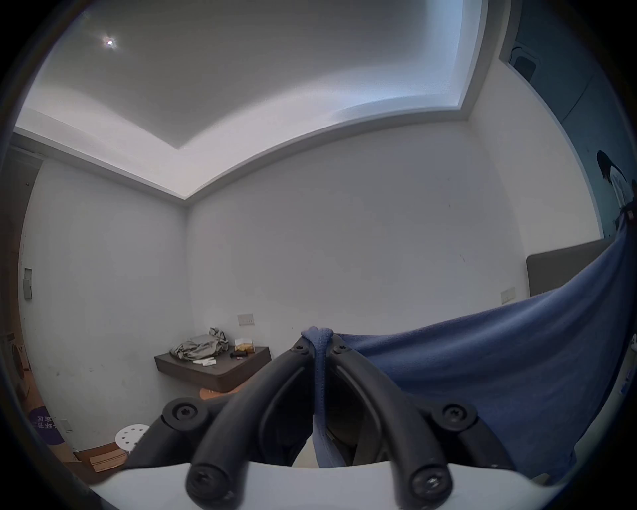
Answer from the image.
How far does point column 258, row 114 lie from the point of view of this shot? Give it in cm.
127
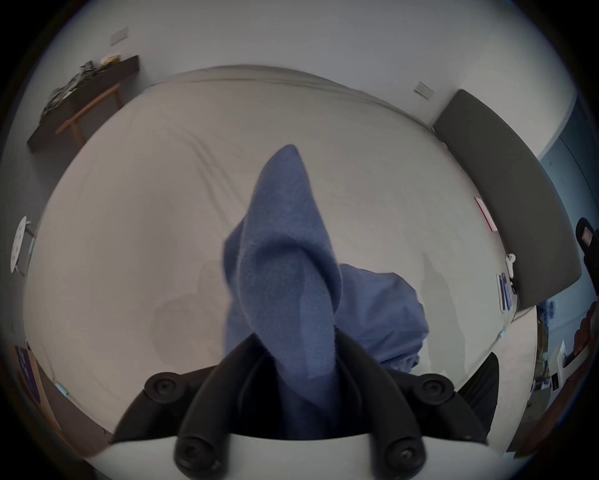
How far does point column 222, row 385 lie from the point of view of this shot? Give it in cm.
4
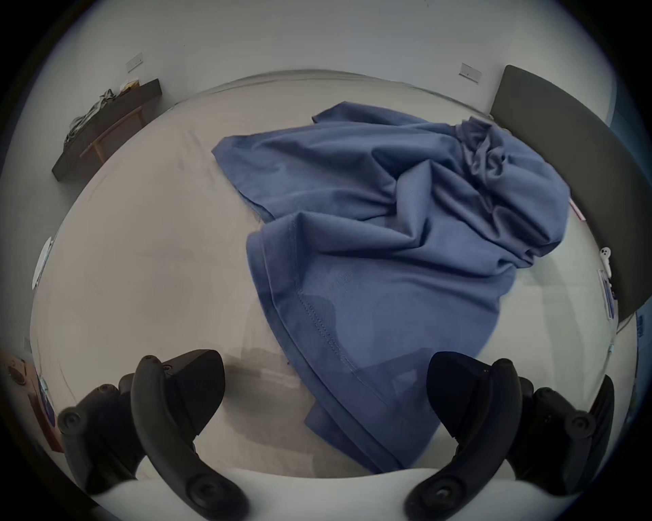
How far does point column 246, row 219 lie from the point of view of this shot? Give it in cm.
14
